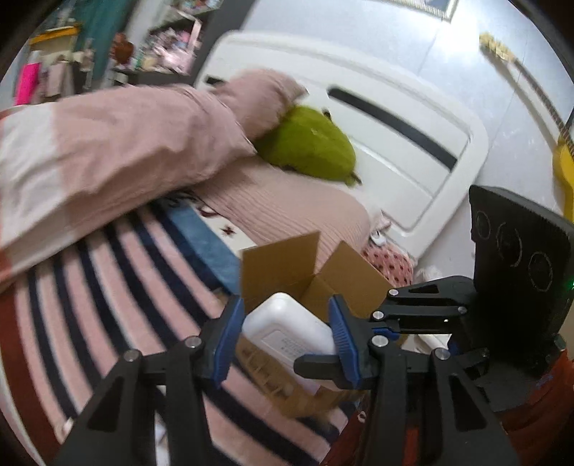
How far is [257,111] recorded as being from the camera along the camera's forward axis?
474mm

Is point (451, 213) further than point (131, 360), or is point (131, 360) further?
point (451, 213)

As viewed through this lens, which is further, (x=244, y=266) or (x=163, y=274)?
(x=163, y=274)

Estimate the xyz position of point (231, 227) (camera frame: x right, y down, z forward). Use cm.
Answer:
(-12.5, -3.4, 50.1)

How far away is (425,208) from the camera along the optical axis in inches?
24.27

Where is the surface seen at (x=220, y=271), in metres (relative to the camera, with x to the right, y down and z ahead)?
(-0.122, 0.054, 0.399)

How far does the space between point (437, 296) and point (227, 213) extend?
467mm

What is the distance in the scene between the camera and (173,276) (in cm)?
34.6

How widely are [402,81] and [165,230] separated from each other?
85.3cm

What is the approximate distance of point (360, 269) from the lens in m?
0.282

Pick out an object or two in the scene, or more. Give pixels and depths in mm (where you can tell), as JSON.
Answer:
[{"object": "green plush", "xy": [309, 143], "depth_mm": 589}, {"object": "striped blanket", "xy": [126, 287], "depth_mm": 288}, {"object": "open cardboard box", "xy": [280, 265], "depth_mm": 266}, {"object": "yellow guitar", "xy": [563, 161]}, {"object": "white headboard", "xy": [395, 143], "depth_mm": 614}, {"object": "flat white rounded case", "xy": [283, 323], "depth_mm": 103}]

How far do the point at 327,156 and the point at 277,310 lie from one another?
22.95 inches

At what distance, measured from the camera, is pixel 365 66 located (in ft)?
1.883

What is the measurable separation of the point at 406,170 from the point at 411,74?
36.9cm

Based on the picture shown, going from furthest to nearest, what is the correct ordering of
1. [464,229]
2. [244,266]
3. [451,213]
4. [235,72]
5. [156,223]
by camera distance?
[235,72]
[464,229]
[451,213]
[156,223]
[244,266]

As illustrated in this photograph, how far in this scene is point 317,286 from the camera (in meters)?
0.328

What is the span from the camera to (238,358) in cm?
28.5

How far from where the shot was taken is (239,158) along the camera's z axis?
0.601 meters
